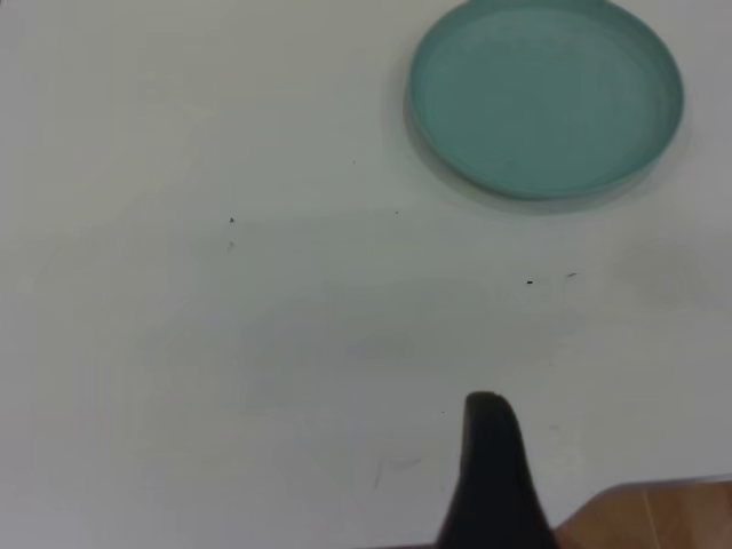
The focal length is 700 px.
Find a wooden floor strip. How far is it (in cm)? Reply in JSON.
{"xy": [652, 515], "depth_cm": 40.6}
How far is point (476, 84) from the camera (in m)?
0.54
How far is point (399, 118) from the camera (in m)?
0.53
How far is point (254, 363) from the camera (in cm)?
44.9
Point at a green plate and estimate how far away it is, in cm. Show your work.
Position in the image: (547, 97)
Opposite edges: (408, 100), (683, 100)
Span in pixels = 683 - 408 = 275 px
Real span ≈ 19.7 cm
Distance from the camera = focal length * real span / span in pixels = 700 * 19.7 / 275 = 50.1 cm
